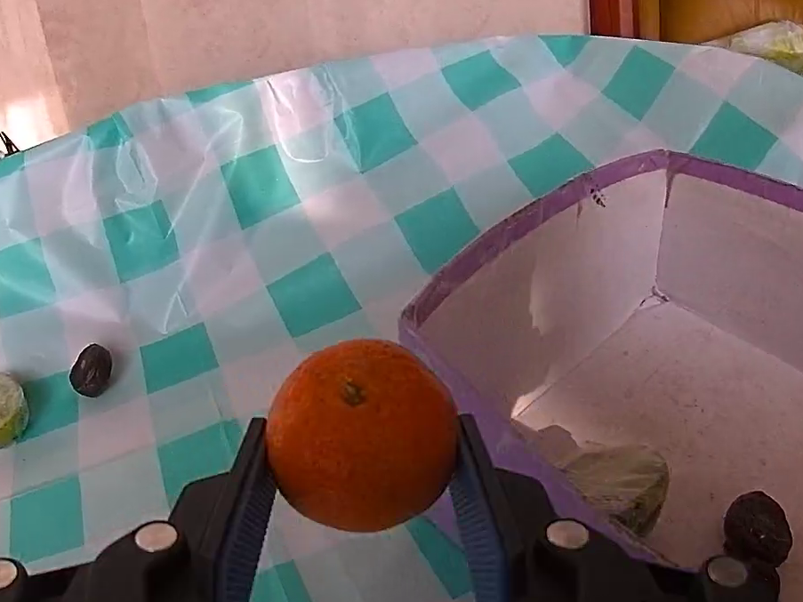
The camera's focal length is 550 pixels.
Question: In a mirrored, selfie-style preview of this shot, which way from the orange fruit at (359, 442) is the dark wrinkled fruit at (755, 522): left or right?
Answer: left

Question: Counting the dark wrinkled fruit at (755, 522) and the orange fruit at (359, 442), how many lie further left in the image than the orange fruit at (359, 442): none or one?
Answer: none

